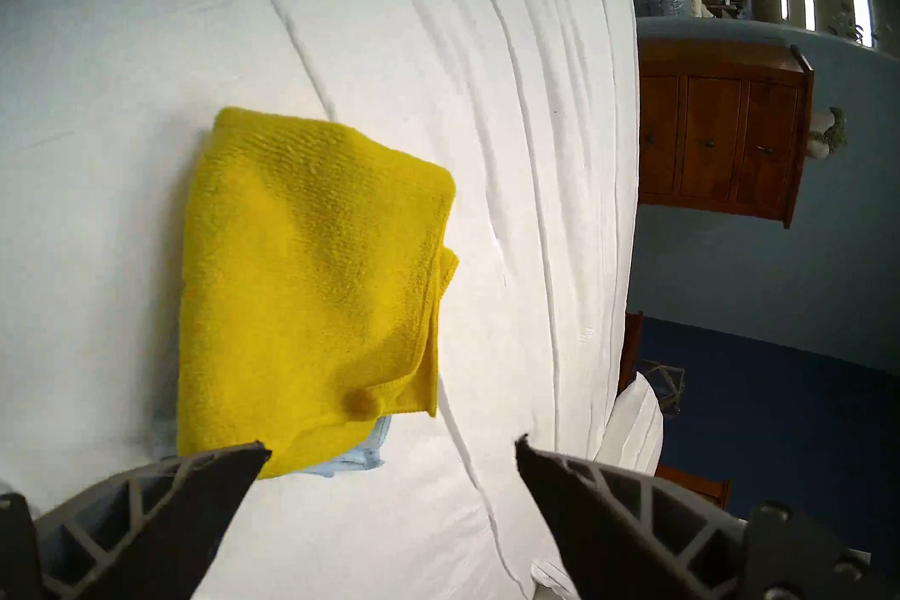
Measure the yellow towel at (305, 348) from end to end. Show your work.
True span ≈ 14.7 cm
Endpoints: (287, 472), (338, 124)
Span in the image = √((338 − 287)² + (472 − 124)²) = 352 px
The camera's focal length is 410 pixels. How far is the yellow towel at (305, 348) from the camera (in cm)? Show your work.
Depth = focal length × true span / span in the image = 410 × 14.7 / 352 = 17.1 cm
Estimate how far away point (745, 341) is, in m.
2.18
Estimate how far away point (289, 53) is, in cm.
18.6
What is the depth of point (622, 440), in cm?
131.1
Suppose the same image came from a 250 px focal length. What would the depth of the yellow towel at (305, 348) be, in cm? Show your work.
Depth = focal length × true span / span in the image = 250 × 14.7 / 352 = 10.4 cm
